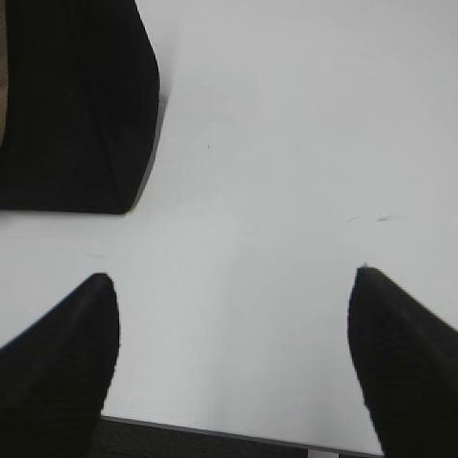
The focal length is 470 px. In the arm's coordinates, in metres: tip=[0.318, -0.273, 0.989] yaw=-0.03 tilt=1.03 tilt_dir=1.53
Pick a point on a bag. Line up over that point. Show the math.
Bag: at (80, 83)
Going straight down, the gripper lands at: (229, 446)
Error right in the image: about -0.094 m
Error up in the image: about 0.191 m
Image right, in the arm's axes = (cos(yaw), sin(yaw)) = (cos(-0.03), sin(-0.03)) = (1.000, -0.030)
Image up, in the arm's axes = (-sin(yaw), cos(yaw)) = (0.030, 1.000)
Move = error right * image right + error up * image up = -0.094 * (1.000, -0.030) + 0.191 * (0.030, 1.000) = (-0.088, 0.194) m
New position = tip + move = (0.318, -0.273) + (-0.088, 0.194) = (0.230, -0.079) m
Distance to move = sqrt((-0.088)^2 + 0.194^2) = 0.213 m
Lined up before the move (within 0.02 m)? 0.213 >= 0.02, so no
